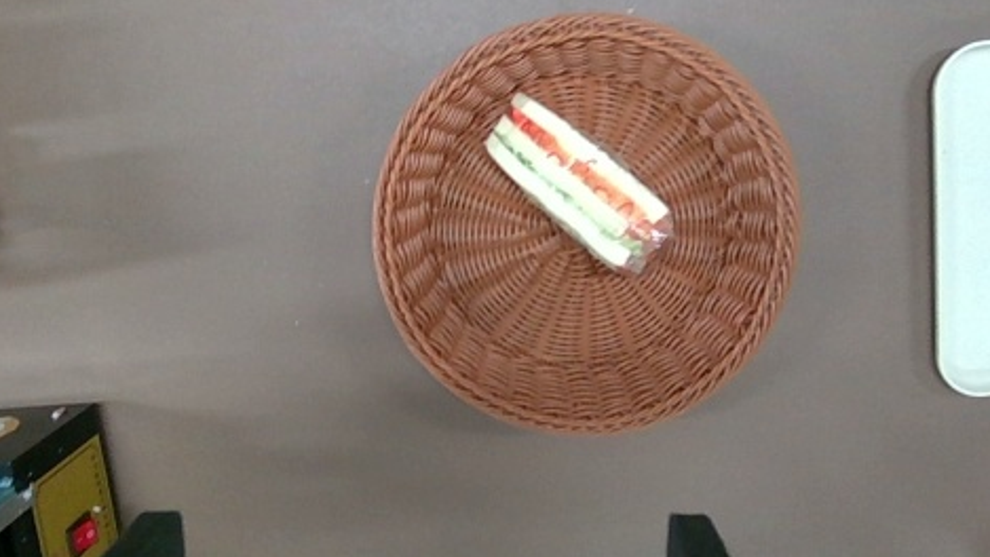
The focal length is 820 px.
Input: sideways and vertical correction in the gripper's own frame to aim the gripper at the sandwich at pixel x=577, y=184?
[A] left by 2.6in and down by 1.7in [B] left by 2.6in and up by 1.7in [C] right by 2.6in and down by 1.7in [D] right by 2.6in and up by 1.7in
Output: D
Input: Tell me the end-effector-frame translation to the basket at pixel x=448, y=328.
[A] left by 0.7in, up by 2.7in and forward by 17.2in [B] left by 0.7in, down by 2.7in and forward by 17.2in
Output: B
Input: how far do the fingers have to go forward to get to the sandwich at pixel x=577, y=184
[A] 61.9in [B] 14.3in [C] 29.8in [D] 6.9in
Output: B
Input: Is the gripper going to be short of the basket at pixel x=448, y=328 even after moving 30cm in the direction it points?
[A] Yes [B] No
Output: A
